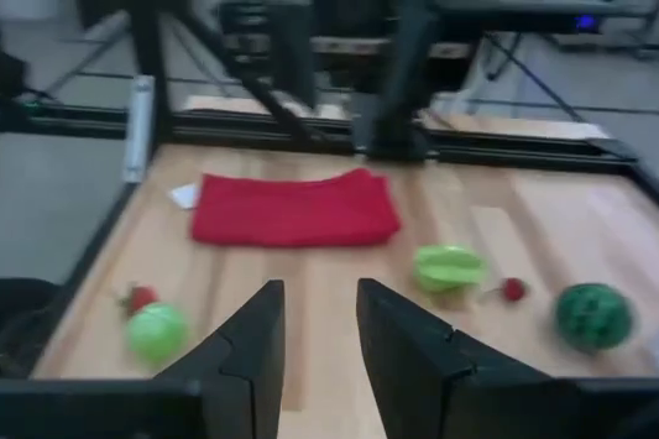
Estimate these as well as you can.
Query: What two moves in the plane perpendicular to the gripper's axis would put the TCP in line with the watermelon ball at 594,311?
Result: Right: 263 mm and down: 139 mm.
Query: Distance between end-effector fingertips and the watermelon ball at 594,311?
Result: 362 mm.
